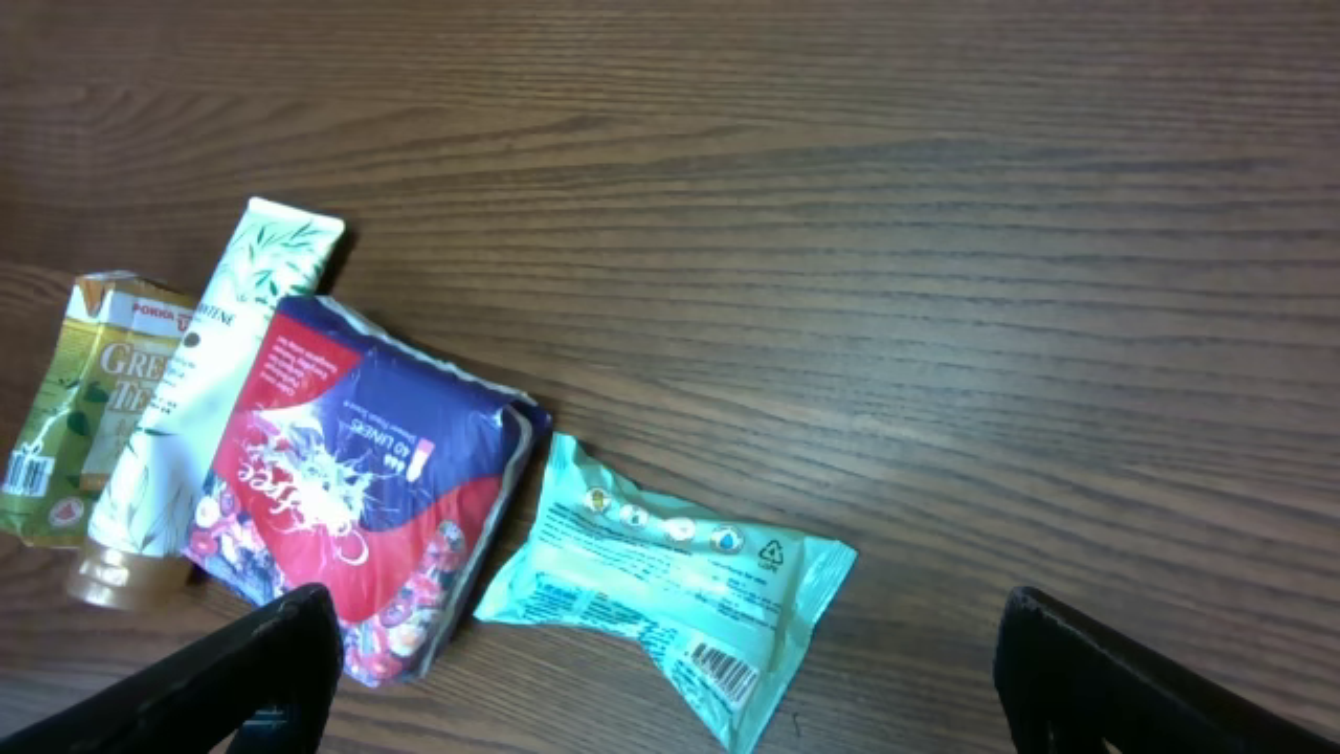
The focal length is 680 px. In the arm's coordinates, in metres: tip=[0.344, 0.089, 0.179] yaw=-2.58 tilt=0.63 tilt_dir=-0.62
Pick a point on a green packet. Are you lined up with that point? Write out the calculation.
Green packet: pixel (704, 585)
Spot straight below the gripper: (785, 528)
Error right in the image ≈ -0.029 m
Error up in the image ≈ -0.020 m
Image right, in the arm's axes = (cos(yaw), sin(yaw)) = (cos(-2.58), sin(-2.58)) = (-0.846, -0.533)
Image up, in the arm's axes = (-sin(yaw), cos(yaw)) = (0.533, -0.846)
Move = error right × image right + error up × image up = -0.029 × (-0.846, -0.533) + (-0.020) × (0.533, -0.846) = (0.014, 0.032) m
Target = tip + move = (0.344, 0.089) + (0.014, 0.032) = (0.358, 0.121) m
Distance to move = √(0.014² + 0.032²) = 0.035 m
Lined up (within 0.02 m)? 0.035 ≥ 0.02, so no
